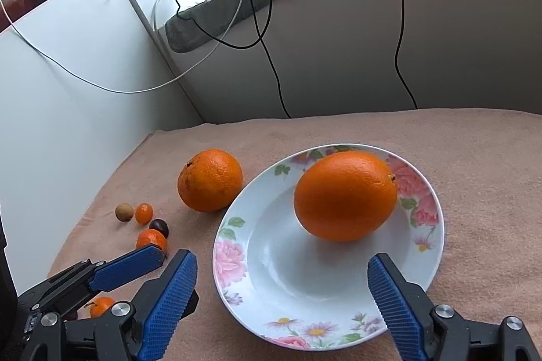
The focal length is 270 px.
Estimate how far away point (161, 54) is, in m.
0.54
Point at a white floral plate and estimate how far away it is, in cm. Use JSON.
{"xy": [296, 288], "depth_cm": 19.9}
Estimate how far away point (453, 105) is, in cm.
37.5
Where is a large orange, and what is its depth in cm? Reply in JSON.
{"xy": [345, 195], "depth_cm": 16.9}
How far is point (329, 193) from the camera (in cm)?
17.3
